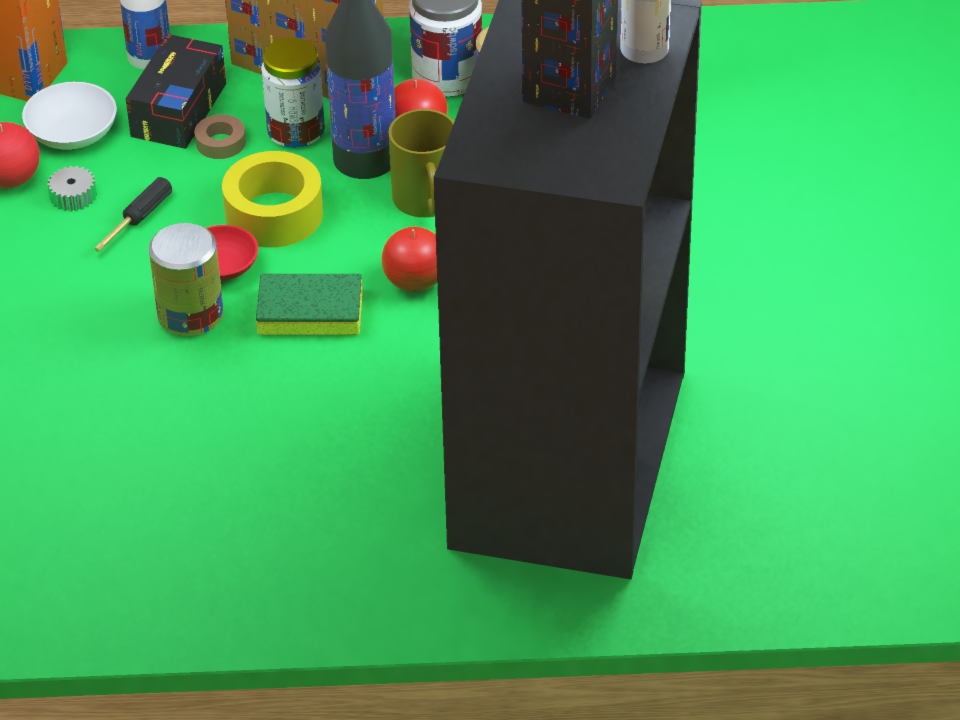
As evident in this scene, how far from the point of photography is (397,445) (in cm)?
317.8

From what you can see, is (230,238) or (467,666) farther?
(230,238)

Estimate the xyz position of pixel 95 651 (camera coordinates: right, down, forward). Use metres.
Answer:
(-0.386, 0.293, 2.983)

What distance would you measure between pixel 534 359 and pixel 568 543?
260 millimetres

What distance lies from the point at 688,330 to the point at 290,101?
553 millimetres

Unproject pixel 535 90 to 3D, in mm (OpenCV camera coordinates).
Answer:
(52, -251, 2766)

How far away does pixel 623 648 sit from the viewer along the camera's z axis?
2975 mm

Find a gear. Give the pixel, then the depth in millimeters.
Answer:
[72,188], 3445 millimeters

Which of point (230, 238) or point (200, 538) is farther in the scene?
point (230, 238)

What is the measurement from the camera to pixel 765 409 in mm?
3207

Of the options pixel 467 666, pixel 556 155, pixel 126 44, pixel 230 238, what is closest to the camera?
pixel 556 155

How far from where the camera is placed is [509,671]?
2.98m

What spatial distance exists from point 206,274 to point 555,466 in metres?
0.52

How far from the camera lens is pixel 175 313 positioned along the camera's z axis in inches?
128.85

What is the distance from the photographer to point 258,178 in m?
3.45

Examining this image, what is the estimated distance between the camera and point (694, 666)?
2.98m

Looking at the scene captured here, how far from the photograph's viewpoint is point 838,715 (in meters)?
4.07

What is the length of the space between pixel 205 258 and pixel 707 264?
57.4 centimetres
